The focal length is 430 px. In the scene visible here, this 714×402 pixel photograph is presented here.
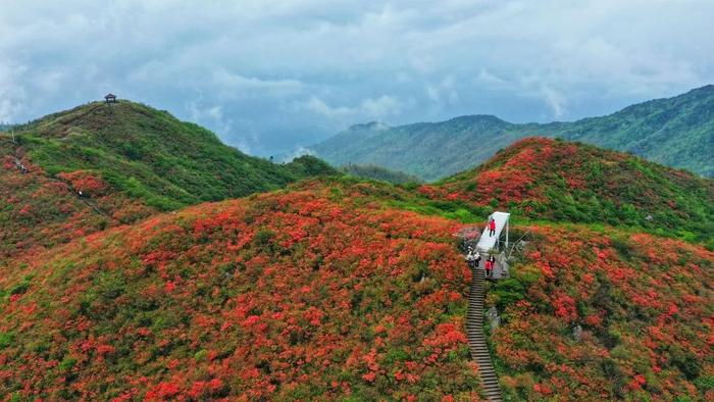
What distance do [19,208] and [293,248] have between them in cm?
4584

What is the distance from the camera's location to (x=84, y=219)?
193 feet

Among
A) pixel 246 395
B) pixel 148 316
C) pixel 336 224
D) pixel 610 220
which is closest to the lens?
pixel 246 395

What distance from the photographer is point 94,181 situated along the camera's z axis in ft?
230

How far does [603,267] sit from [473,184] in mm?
24893

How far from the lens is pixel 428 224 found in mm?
39062

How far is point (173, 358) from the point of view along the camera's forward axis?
30094 mm

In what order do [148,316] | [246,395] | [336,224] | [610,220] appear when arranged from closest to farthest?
[246,395]
[148,316]
[336,224]
[610,220]

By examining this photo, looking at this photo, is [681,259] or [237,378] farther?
[681,259]

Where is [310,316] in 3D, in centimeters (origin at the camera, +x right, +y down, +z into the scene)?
(-335, 836, 3109)

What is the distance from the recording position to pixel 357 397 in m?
24.6

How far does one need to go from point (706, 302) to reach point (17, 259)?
6865cm

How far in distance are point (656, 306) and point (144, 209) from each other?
63849 millimetres

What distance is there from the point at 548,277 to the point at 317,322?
17.2 meters

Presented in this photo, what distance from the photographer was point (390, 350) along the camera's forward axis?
88.4 ft

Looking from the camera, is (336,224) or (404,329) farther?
(336,224)

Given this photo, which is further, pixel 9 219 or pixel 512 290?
pixel 9 219

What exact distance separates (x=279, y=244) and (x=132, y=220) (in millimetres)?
33340

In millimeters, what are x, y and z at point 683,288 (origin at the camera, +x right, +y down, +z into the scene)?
(26559, 7085, 35000)

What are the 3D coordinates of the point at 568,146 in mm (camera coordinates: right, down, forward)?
(35312, -9104, 71875)

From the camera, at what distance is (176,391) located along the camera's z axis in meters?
27.2

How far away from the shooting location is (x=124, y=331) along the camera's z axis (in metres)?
32.7

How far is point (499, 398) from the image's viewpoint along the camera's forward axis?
23.9 meters
